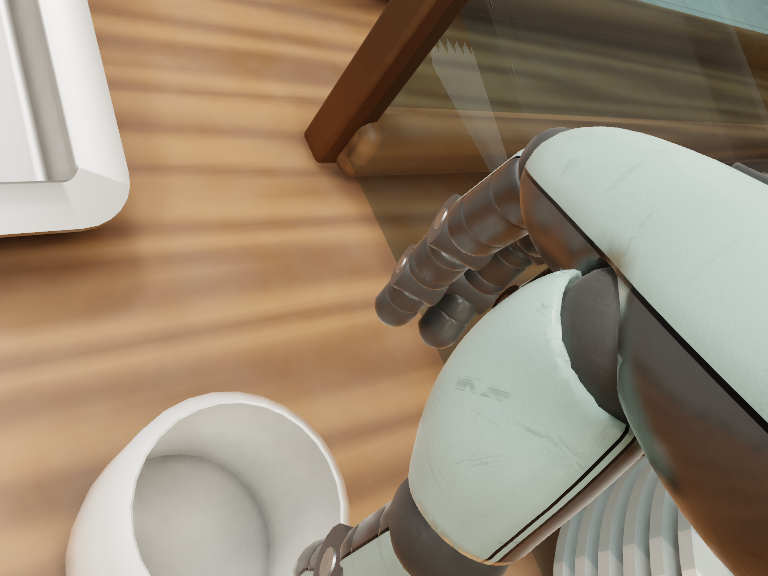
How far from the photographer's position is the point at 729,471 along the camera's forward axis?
0.063 meters

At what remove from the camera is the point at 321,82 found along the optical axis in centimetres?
53.7

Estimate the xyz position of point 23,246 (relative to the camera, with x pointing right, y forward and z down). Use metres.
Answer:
(-0.187, 0.345, -0.022)

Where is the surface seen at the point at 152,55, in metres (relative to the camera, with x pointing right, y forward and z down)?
(-0.159, 0.456, -0.160)

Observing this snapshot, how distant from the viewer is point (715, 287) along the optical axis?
0.232ft

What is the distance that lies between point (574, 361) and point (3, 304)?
319 millimetres

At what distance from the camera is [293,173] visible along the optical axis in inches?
18.53

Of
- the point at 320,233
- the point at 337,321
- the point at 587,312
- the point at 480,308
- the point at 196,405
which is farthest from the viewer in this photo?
the point at 320,233

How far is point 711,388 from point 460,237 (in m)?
0.107

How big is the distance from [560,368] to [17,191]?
295 millimetres

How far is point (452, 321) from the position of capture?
0.210 meters

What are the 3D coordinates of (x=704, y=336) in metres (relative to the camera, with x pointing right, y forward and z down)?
(0.033, 0.068, 0.005)

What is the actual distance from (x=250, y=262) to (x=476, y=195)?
0.276 metres

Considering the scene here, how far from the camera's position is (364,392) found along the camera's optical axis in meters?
0.411

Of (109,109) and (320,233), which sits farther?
(320,233)

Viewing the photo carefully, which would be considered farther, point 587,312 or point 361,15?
point 361,15

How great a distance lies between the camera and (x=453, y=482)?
0.099m

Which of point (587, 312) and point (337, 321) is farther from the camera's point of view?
point (337, 321)

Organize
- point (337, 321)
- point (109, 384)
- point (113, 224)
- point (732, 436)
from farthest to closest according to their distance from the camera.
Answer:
point (337, 321) > point (113, 224) > point (109, 384) > point (732, 436)

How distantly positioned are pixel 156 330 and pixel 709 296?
331 millimetres

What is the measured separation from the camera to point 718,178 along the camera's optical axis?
8.9 cm

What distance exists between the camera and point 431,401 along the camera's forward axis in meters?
0.104

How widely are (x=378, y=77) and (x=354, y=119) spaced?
3.9 centimetres
